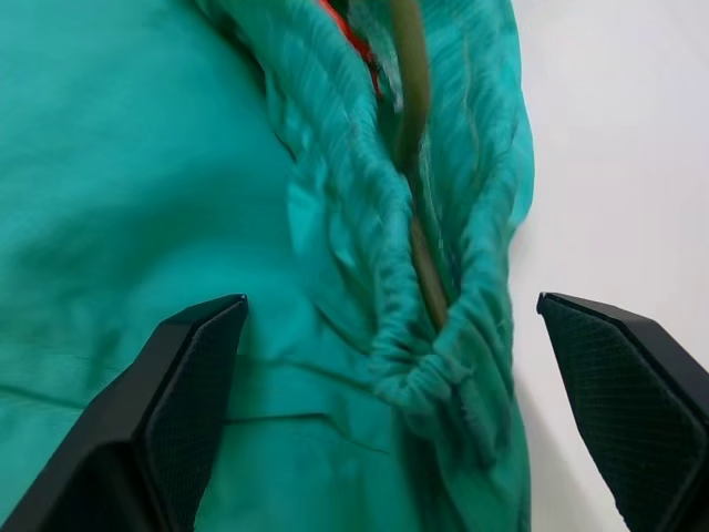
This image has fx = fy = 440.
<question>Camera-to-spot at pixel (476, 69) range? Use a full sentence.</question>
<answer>The spot at pixel (476, 69) is at a depth of 97 mm.</answer>
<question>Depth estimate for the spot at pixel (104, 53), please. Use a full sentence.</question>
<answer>The z-distance from the camera to the spot at pixel (104, 53) is 113 mm.</answer>
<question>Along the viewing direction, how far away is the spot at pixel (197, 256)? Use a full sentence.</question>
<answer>The estimated depth of the spot at pixel (197, 256) from the camera is 108 mm.</answer>
